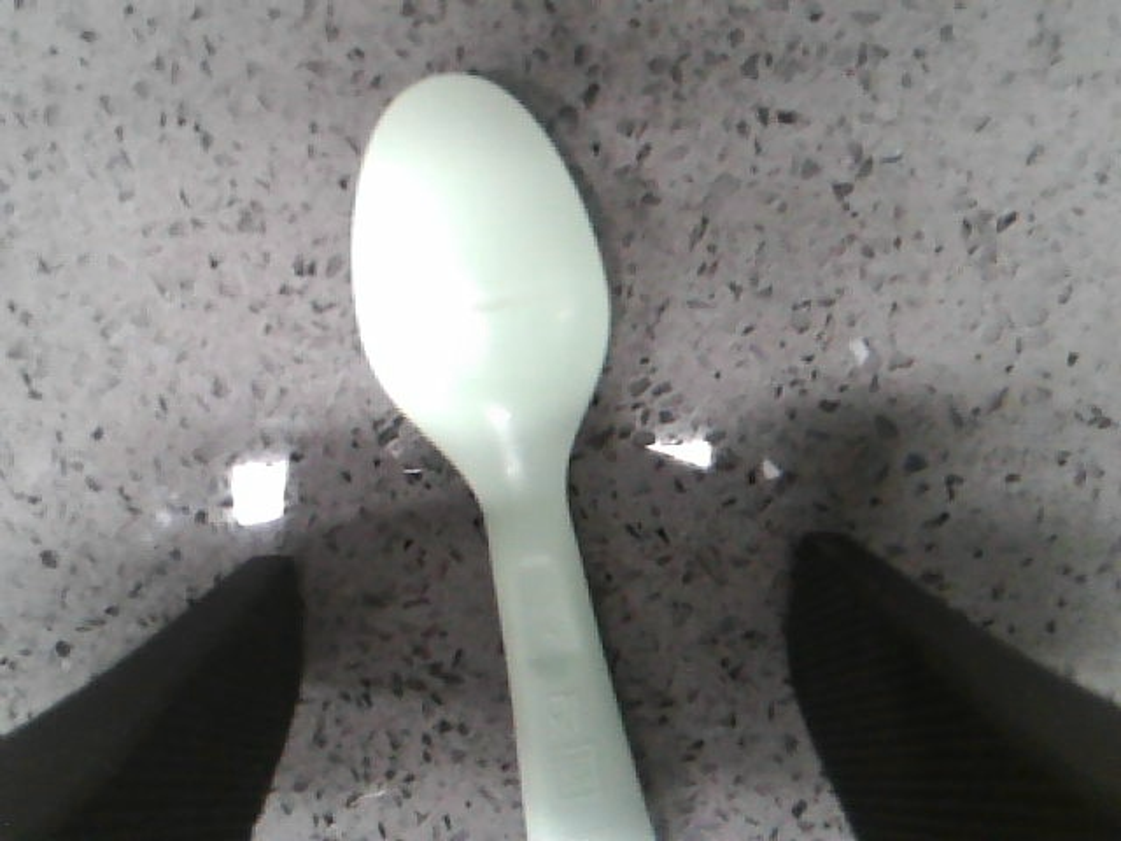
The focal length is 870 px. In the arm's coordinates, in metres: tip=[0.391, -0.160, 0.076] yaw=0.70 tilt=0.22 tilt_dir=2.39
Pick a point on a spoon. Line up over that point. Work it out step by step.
Spoon: pixel (477, 267)
Going straight down, the gripper lands at: (543, 598)
Gap right in the image ≈ -0.009 m
Gap up in the image ≈ 0.045 m
Image right, in the arm's axes = (cos(yaw), sin(yaw)) = (cos(0.70), sin(0.70)) = (0.765, 0.644)
Image up, in the arm's axes = (-sin(yaw), cos(yaw)) = (-0.644, 0.765)
Move = gap right * image right + gap up * image up = -0.009 * (0.765, 0.644) + 0.045 * (-0.644, 0.765) = (-0.036, 0.029) m
New position = tip + move = (0.391, -0.160) + (-0.036, 0.029) = (0.355, -0.131) m
Distance to move = sqrt((-0.036)^2 + 0.029^2) = 0.046 m
Already lined up (within 0.02 m)? 0.046 >= 0.02, so no
